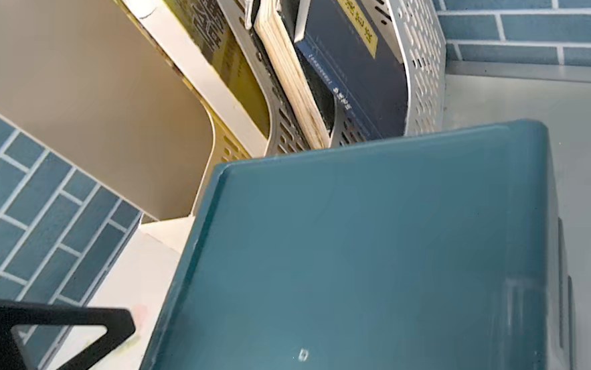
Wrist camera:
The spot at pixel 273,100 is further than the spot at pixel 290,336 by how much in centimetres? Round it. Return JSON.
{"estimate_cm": 27}
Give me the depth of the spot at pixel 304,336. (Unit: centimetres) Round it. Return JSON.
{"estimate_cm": 20}
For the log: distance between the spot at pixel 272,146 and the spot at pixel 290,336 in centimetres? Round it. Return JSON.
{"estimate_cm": 30}
